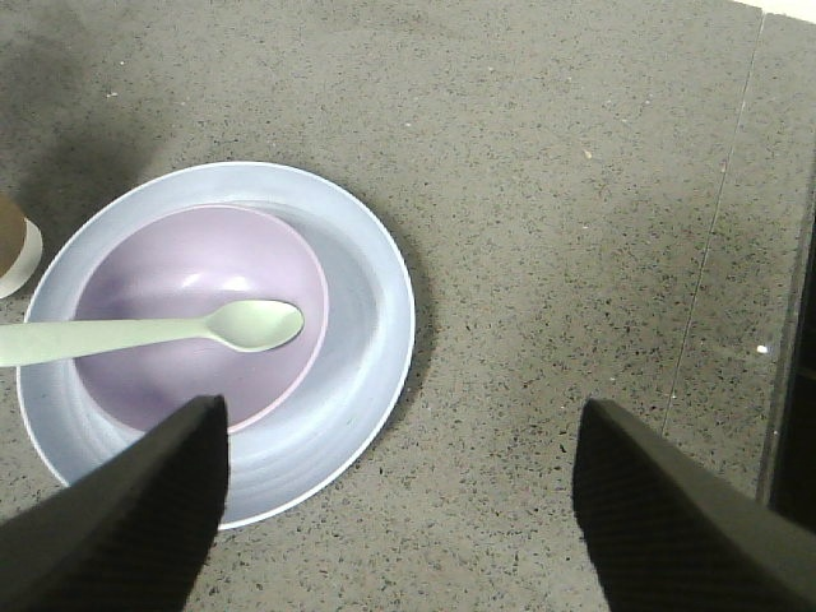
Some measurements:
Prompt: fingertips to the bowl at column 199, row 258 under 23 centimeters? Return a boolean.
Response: false

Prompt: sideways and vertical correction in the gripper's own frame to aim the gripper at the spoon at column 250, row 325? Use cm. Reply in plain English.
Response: To center the spoon at column 250, row 325 on the tool axis, the gripper moves 8.8 centimeters to the left and 8.2 centimeters down.

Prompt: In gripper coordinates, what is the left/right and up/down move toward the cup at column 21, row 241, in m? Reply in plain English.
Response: To center the cup at column 21, row 241 on the tool axis, the gripper moves 0.231 meters to the left and 0.044 meters down.

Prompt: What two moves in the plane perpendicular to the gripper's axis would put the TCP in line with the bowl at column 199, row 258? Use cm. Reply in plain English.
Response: In the gripper's own frame, pointing the fingers straight at the bowl at column 199, row 258 calls for a shift of 12.2 centimeters to the left and 5.1 centimeters down.

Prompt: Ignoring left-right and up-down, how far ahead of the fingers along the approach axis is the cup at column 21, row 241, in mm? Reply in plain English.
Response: In the pointing direction, the distance still to close between the jaws and the cup at column 21, row 241 is 272 millimeters.

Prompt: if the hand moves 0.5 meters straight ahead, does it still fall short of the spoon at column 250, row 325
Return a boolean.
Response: false

